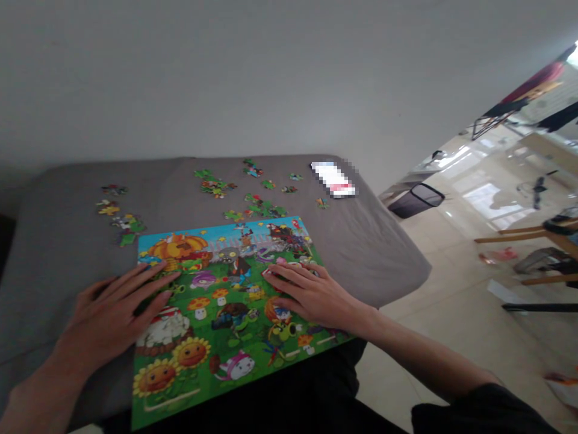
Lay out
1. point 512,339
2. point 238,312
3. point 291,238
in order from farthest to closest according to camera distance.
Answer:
point 512,339, point 291,238, point 238,312

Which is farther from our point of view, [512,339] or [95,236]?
[512,339]

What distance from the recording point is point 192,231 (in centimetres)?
35.4

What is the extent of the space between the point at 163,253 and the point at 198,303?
0.120m

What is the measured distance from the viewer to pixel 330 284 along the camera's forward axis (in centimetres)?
30.4

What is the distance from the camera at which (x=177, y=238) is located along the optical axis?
1.113 feet

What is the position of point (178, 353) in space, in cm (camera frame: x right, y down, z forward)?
(-14.1, 23.0, 24.6)

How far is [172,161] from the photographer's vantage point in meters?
0.445

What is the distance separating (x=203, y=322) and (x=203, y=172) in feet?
1.242

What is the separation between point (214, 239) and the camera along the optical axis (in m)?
0.354

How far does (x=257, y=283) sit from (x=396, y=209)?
4.526 feet

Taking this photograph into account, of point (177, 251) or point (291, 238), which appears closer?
point (177, 251)

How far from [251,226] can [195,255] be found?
0.120 metres

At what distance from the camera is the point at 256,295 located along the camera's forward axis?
309 millimetres

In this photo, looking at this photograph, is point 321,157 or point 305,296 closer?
point 305,296

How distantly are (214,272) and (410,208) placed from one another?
1408 millimetres

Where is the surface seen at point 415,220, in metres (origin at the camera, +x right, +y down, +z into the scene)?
(0.942, 0.031, 1.427)

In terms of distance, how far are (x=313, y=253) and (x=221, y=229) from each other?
0.190 metres

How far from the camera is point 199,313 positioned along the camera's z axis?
0.910ft

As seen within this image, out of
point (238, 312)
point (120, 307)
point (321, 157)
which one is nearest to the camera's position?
point (120, 307)

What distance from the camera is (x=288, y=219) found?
416mm

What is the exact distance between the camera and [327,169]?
542 millimetres

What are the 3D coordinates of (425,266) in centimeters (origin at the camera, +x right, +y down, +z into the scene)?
(29.6, 14.2, 41.2)
